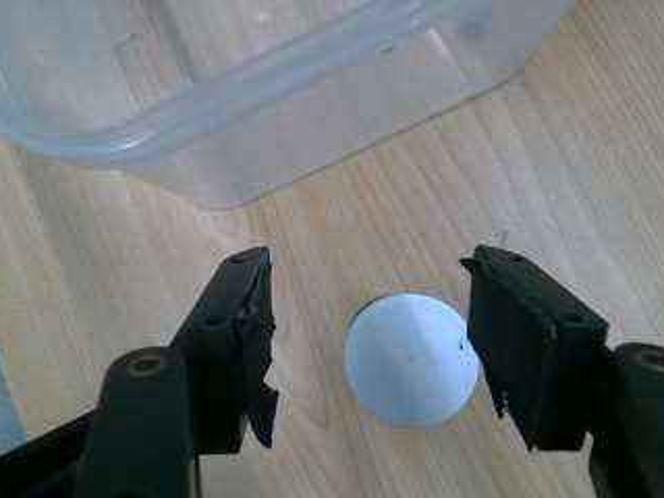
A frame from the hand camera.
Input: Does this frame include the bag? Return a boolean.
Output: false
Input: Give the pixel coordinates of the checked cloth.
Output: I'd need a view that shows the checked cloth, and this one doesn't.
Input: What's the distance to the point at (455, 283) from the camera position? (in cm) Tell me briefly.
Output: The point at (455, 283) sits about 18.7 cm away.
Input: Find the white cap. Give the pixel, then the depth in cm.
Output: (411, 360), 13.5 cm
